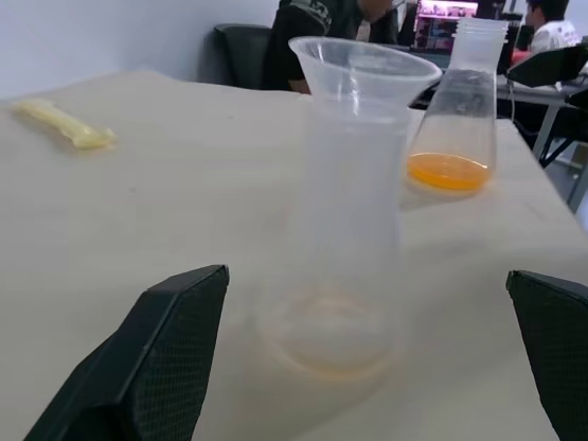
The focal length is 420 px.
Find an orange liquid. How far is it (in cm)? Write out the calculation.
Pixel: (437, 170)
Edge pixels: (408, 166), (489, 178)
Span in pixels = sqrt((489 - 408)^2 + (178 - 166)^2) = 82 px
Actual span ≈ 8.3 cm
Depth = focal length * actual span / span in pixels = 420 * 8.3 / 82 = 42.5 cm
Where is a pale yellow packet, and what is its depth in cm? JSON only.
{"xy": [86, 138], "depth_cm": 43.7}
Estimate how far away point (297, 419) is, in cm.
17.4
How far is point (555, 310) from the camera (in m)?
0.08
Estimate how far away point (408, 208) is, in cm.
37.2
